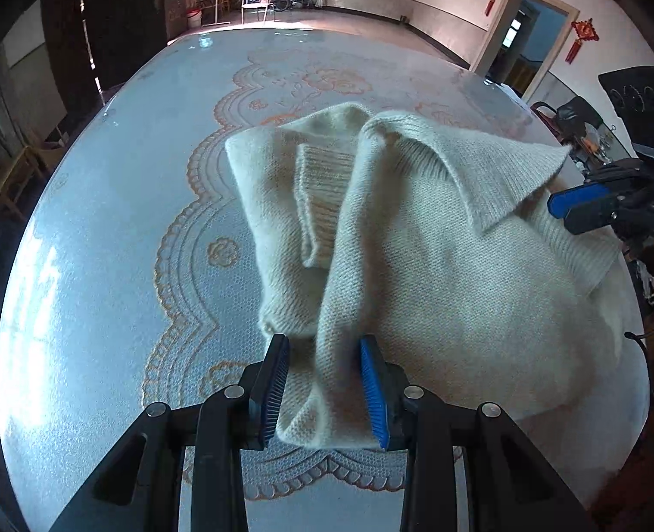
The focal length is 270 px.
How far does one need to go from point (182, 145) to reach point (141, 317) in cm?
18.5

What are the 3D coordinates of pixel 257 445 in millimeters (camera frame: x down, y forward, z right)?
(52, 64, -20)

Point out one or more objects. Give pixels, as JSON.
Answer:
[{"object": "ribbed band", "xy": [323, 196]}]

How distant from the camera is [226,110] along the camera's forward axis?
27.1 cm

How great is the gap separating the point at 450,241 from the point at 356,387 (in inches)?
3.85

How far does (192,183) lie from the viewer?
21.2 centimetres

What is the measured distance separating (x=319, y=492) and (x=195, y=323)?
0.438 feet

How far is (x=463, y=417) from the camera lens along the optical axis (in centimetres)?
6.9

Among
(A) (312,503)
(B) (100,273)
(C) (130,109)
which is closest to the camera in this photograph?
(A) (312,503)

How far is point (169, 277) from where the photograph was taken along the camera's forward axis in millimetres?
170

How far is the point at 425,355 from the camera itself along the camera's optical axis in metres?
0.134

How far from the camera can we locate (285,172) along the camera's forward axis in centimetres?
16.9

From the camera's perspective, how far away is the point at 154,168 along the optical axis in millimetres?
215

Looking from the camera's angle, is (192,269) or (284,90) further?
(284,90)

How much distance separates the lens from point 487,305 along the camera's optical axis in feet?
0.444

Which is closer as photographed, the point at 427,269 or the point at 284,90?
the point at 427,269

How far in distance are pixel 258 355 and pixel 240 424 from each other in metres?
0.088

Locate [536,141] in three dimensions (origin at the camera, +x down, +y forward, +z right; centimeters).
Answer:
(-29.3, 43.1, 48.6)
